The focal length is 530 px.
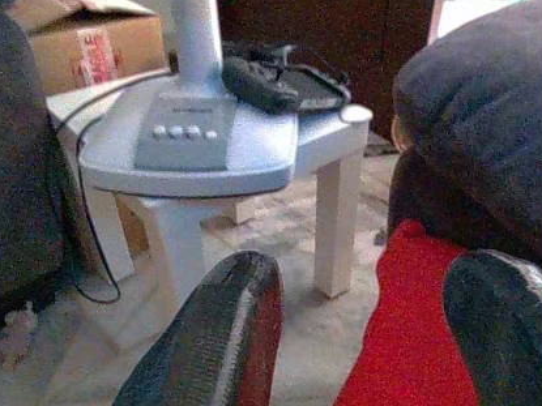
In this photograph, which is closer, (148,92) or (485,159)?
(485,159)

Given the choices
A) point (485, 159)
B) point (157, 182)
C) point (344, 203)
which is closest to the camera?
point (485, 159)

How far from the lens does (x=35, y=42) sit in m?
0.82

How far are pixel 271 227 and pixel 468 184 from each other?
30.14 inches

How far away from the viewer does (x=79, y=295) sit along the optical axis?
3.146 feet

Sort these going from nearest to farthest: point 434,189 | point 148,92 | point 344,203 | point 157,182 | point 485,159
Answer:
point 485,159 → point 434,189 → point 157,182 → point 148,92 → point 344,203

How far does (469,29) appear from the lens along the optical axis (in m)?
0.37

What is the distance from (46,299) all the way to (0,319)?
73mm

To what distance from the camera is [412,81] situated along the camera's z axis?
14.63 inches

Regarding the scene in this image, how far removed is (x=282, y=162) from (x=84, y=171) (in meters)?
0.22

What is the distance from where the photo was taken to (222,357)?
0.07 metres

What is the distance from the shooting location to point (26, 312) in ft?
2.93

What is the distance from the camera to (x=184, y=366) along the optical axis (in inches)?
2.55

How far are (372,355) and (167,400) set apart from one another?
0.34 metres

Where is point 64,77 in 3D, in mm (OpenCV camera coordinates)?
(-318, -194, 868)

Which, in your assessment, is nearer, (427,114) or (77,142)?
(427,114)

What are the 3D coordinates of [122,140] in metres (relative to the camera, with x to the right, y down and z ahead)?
(-0.166, -0.069, 0.617)

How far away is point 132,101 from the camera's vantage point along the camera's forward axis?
69.0 centimetres

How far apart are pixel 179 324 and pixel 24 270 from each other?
0.88m

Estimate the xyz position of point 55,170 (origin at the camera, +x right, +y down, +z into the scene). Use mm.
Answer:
(-320, -47, 826)

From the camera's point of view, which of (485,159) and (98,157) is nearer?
(485,159)

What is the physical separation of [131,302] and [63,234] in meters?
0.16

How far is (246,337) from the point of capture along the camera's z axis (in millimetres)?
71
